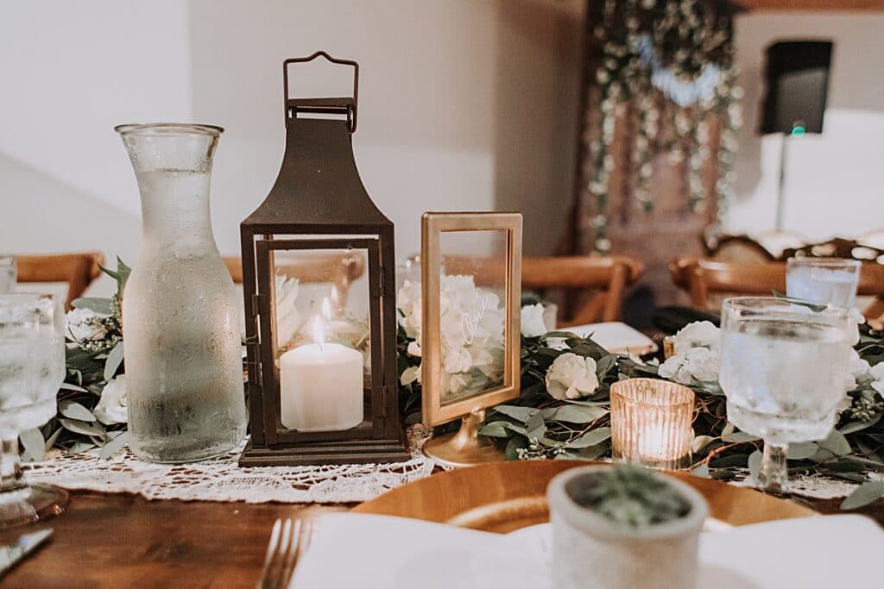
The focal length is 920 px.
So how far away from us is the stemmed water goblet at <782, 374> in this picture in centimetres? I'd say 64.0cm.
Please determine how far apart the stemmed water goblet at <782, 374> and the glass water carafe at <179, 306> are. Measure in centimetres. 45.9cm or so.
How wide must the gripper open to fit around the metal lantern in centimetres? Probably around 11.9cm.
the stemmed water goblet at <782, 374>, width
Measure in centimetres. About 8.7cm across.
